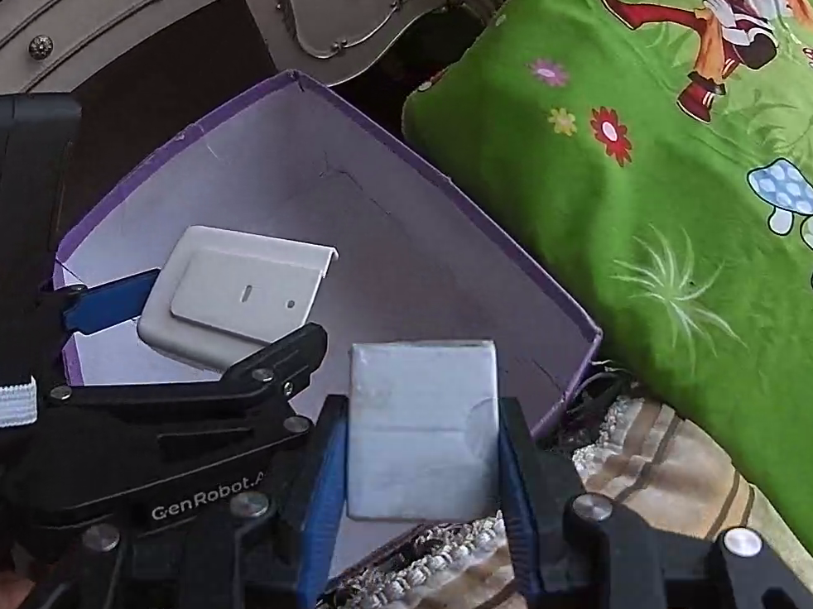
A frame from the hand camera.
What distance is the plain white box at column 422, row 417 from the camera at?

4 in

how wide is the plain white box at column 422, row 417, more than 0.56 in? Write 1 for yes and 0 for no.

1

